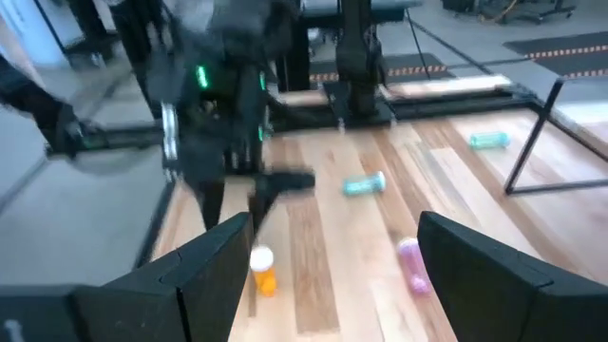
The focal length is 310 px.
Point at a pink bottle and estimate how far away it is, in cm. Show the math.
Location: (408, 248)
Edges: (405, 238), (422, 294)
Span in the image = sqrt((422 - 405)^2 + (294 - 238)^2) = 59 px
Actual span: about 6.6 cm
Distance = focal length * actual span / span in the image = 310 * 6.6 / 59 = 34.7 cm
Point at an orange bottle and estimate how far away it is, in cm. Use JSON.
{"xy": [262, 256], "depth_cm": 33.1}
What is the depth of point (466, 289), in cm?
8.0
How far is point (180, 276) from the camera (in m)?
0.062
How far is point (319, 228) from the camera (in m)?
0.437
